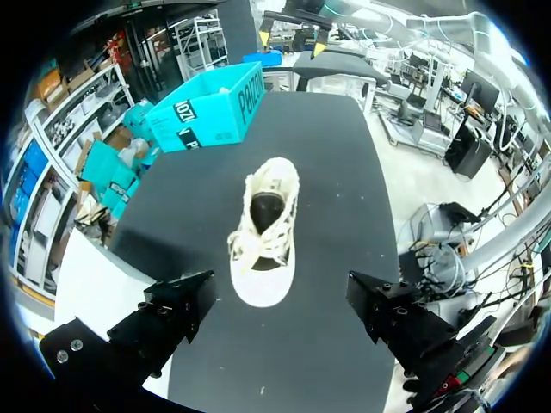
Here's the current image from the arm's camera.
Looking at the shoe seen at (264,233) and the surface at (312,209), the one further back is the surface at (312,209).
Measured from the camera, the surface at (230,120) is 0.405 m away.
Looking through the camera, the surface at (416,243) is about 0.818 m away.
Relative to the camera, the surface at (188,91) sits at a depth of 0.535 m.
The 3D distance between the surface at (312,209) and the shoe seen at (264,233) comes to 0.141 m.
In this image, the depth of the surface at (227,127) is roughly 0.423 m.
